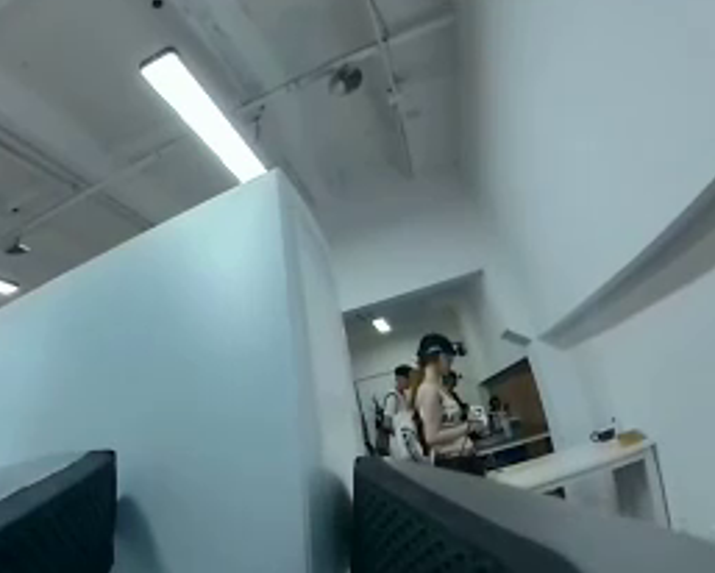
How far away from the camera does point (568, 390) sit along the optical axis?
9.790 ft

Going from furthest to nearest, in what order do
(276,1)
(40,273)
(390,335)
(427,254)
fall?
(390,335) > (40,273) > (427,254) > (276,1)

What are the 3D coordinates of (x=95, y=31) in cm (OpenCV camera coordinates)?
(-140.2, -147.5, 183.0)

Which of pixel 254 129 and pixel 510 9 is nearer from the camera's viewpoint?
pixel 510 9

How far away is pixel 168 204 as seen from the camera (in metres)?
3.58

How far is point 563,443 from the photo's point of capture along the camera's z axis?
3.01 meters

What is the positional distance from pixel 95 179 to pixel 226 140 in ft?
5.14

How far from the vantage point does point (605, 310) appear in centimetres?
217.3

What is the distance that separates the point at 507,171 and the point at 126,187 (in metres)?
2.92

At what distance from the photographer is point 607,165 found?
4.678 feet

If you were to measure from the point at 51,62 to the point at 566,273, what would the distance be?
3136 millimetres

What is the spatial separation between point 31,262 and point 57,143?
2281 millimetres

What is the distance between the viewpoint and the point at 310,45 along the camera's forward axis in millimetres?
2379

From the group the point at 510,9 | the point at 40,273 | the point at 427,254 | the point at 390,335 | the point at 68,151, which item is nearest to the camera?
the point at 510,9

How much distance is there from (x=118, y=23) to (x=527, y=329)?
11.115ft

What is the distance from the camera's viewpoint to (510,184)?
8.444 feet

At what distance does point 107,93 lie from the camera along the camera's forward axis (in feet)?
7.42

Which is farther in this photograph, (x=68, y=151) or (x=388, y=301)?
(x=388, y=301)

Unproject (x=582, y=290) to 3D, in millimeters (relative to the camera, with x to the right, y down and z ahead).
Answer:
(1074, 27, 2024)

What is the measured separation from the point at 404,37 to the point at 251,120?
3.489 ft

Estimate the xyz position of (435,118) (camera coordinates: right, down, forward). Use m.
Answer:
(0.612, -1.223, 3.072)

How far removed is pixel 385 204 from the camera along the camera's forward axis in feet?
12.43

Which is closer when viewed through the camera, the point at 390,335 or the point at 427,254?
the point at 427,254
